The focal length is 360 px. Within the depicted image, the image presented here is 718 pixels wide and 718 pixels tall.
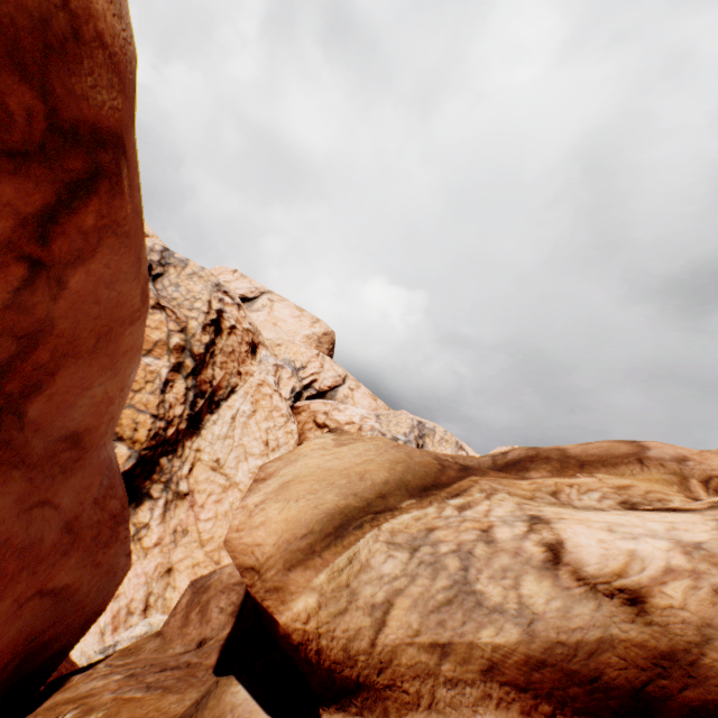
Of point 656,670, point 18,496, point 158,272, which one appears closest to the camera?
point 656,670

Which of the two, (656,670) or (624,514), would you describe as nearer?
(656,670)

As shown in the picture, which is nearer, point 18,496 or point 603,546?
point 603,546

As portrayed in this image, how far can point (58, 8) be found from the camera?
2850 millimetres

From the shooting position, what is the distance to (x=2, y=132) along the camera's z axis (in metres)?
2.70

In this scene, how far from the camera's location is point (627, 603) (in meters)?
2.57

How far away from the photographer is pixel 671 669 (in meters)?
2.35

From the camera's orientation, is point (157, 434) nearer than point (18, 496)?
No

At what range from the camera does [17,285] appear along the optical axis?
3.25 m

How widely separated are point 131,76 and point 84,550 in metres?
6.71

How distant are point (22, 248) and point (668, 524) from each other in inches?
232

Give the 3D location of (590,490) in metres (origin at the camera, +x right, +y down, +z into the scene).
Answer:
(3.65, 2.08, 5.66)

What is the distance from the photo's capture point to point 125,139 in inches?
154

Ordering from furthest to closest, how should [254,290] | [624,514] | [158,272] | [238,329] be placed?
[254,290] > [238,329] > [158,272] > [624,514]

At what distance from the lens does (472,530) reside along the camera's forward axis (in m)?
3.46

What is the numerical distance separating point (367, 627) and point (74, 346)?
4.33 metres

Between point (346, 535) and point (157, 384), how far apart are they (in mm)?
22761

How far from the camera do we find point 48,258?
3432 mm

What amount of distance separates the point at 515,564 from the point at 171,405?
2435 centimetres

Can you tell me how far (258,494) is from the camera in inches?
173

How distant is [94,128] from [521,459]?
7.87 metres

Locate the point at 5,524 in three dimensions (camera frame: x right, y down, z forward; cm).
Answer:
(-370, 173, 376)

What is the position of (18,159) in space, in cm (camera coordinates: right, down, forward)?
(-272, -159, 287)
